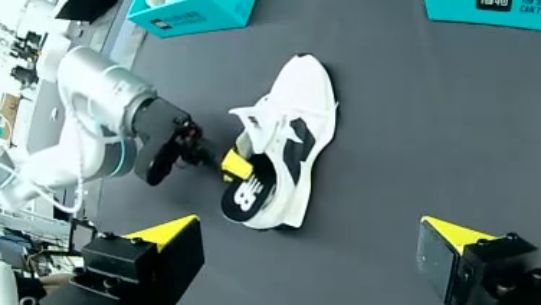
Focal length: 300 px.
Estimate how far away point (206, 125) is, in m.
0.625
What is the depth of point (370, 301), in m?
0.382
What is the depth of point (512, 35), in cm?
39.3
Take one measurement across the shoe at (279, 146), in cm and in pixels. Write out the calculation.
Actual size ≈ 26.9 cm
Opposite edges: (272, 226), (288, 61)
Size in pixels = √((288 - 272)² + (226 - 61)²) = 166 px
